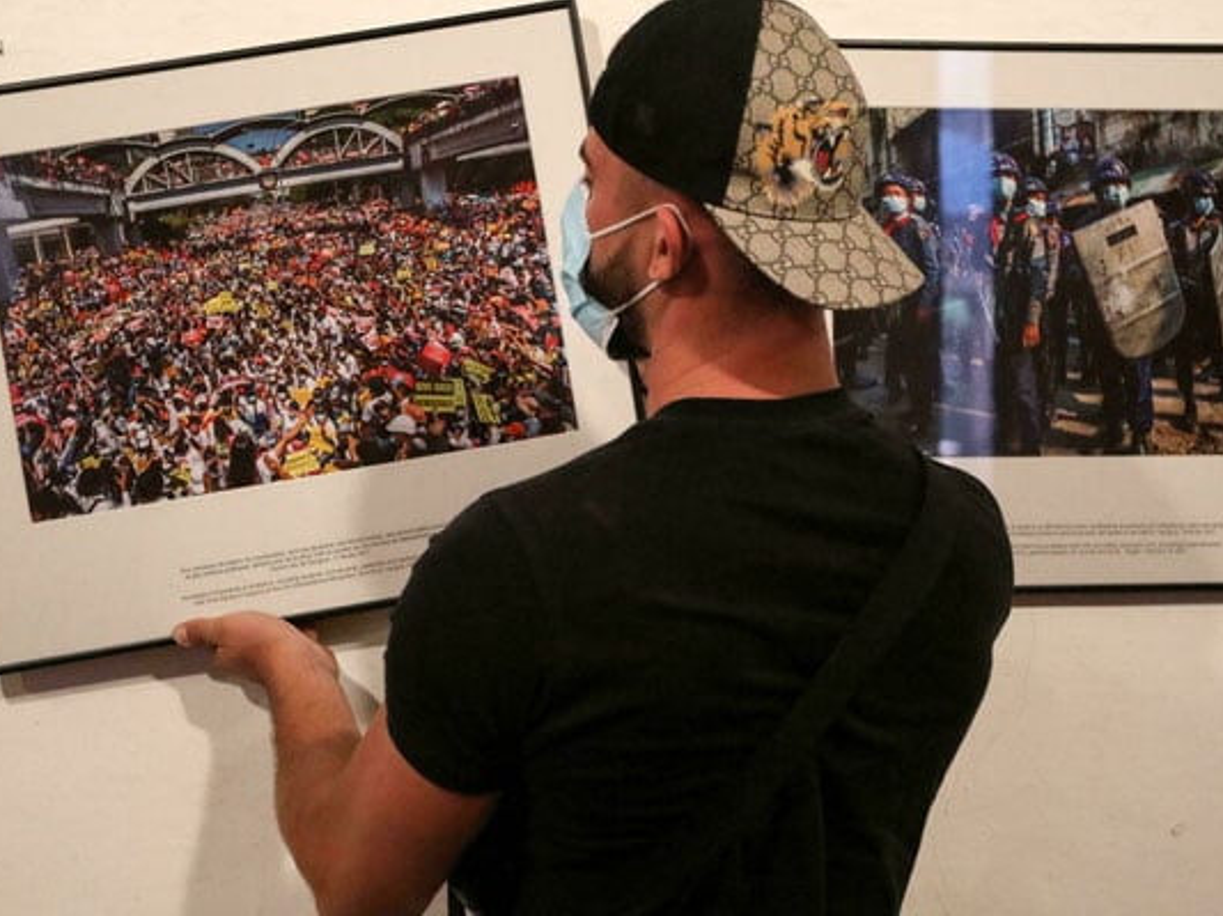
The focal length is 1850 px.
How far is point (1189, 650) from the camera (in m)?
1.989
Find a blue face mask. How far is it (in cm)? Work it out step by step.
Pixel: (579, 265)
Edge pixels: (581, 180), (609, 356)
Size in pixels = √((609 − 581)² + (356 − 180)²) = 178 px
Real size ≈ 14.4 cm
Distance = focal length × real size ÷ size in pixels = 1850 × 14.4 ÷ 178 = 149.7 cm
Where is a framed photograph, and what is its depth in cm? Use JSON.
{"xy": [1150, 304], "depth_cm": 193.0}
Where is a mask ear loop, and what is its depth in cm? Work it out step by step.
Pixel: (632, 221)
Edge pixels: (616, 315), (664, 203)
Size in pixels = √((664 − 616)² + (315 − 203)²) = 122 px
Real size ≈ 9.2 cm
Distance = focal length × real size ÷ size in pixels = 1850 × 9.2 ÷ 122 = 139.5 cm
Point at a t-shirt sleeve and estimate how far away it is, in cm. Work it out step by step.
Pixel: (464, 655)
Edge pixels: (453, 790), (476, 503)
Size in pixels = √((476 − 453)² + (790 − 503)²) = 288 px
Real size ≈ 20.4 cm
Distance = focal length × real size ÷ size in pixels = 1850 × 20.4 ÷ 288 = 131.0 cm
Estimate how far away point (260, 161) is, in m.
1.817
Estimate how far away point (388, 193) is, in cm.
183.1
